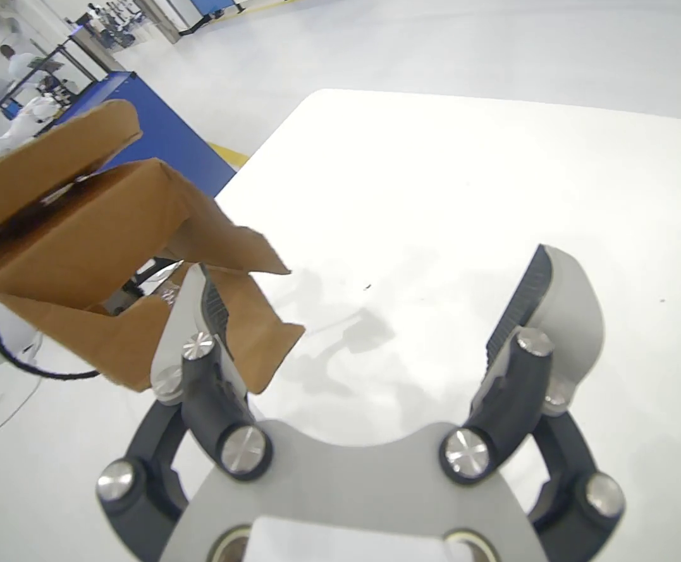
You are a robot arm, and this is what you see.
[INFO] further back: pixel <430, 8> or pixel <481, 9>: Pixel <430, 8>.
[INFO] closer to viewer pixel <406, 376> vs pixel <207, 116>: Pixel <406, 376>.
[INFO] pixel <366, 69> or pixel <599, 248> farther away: Pixel <366, 69>.
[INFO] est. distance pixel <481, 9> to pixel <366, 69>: 0.8 m.
